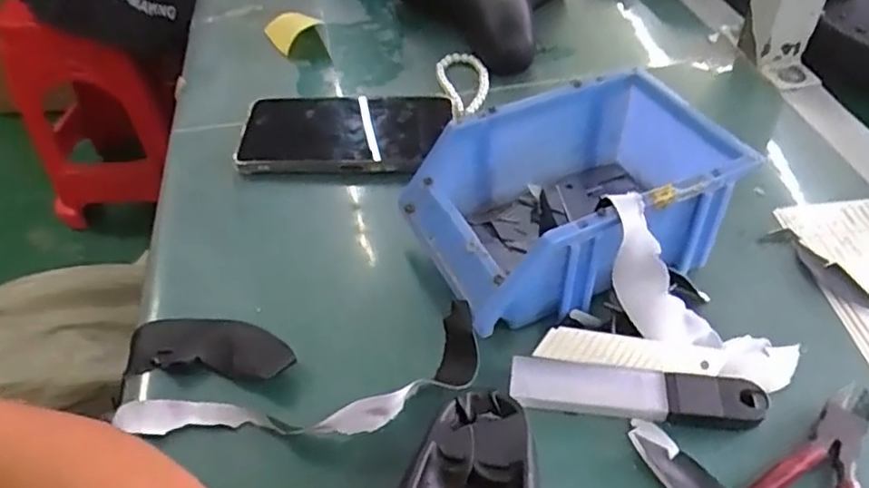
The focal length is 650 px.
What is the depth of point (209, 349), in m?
0.37
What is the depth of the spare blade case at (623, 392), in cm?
34.0
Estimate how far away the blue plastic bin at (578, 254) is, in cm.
40.4
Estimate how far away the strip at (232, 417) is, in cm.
33.8
